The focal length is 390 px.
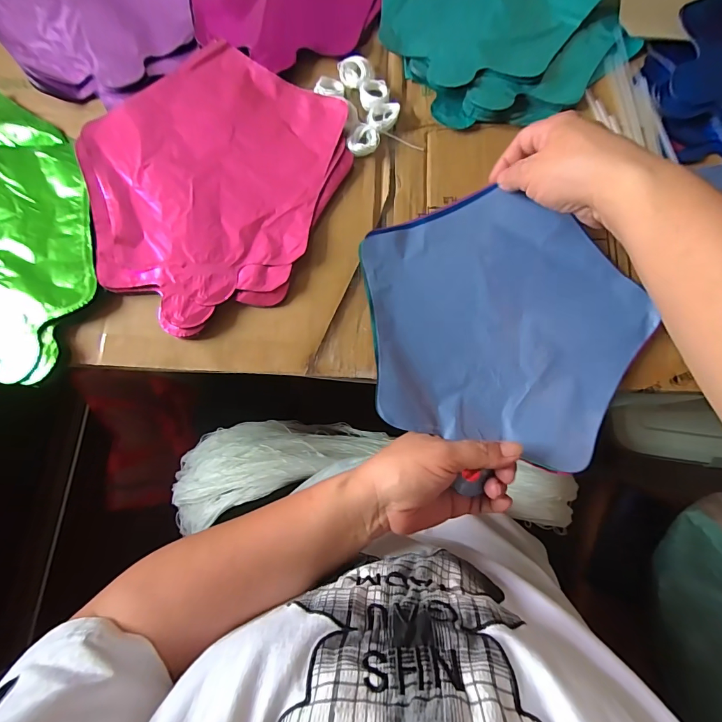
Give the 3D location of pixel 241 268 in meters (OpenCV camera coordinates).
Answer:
(-0.103, -0.080, 0.334)

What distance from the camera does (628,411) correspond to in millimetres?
680

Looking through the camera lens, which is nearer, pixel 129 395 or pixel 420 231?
pixel 420 231

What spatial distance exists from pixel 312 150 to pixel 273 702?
0.389 metres

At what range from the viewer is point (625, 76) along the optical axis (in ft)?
1.236

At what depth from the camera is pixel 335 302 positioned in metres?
0.333

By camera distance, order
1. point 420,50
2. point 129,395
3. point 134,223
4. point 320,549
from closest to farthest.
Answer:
1. point 320,549
2. point 134,223
3. point 420,50
4. point 129,395

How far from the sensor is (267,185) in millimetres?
356

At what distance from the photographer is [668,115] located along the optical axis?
35.7cm

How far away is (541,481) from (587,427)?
0.645 ft

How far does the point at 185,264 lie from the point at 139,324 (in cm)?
6.7

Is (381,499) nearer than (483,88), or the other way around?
(381,499)

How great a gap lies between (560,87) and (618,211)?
0.212 metres

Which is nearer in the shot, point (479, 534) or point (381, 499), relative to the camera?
point (381, 499)

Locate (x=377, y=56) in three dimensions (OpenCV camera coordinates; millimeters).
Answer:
(17, -311, 395)

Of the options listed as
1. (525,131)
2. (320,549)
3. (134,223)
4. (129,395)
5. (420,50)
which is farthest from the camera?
(129,395)

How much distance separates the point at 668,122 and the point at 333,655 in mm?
495

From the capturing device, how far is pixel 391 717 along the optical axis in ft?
0.500

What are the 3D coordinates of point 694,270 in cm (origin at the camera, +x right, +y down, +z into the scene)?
(17.6, -4.8, 20.4)

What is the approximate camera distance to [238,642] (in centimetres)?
19.4

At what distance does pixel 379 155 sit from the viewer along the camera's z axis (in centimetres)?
36.6

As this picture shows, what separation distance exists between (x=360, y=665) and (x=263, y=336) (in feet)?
0.763

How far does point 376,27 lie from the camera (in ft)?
1.312
